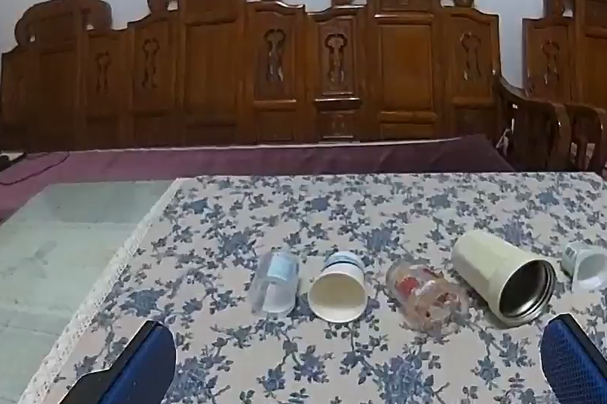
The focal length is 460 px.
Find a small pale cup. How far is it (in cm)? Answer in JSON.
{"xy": [585, 265], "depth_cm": 57.9}
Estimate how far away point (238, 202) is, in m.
0.864
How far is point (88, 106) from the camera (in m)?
1.597
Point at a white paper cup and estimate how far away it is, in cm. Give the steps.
Pixel: (336, 287)
Endpoints: (325, 321), (357, 257)
Span in the image = sqrt((357 - 325)^2 + (321 - 257)^2) = 72 px
Actual span ≈ 8.9 cm
Distance from the camera = focal length * actual span / span in the image = 460 * 8.9 / 72 = 56.9 cm
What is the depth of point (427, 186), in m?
0.935
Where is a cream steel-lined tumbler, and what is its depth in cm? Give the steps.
Pixel: (502, 278)
Endpoints: (479, 295), (527, 250)
Span in the image = sqrt((527 - 479)^2 + (295 - 250)^2) = 66 px
Actual span ≈ 7.9 cm
Distance from the camera = focal length * actual span / span in the image = 460 * 7.9 / 66 = 55.1 cm
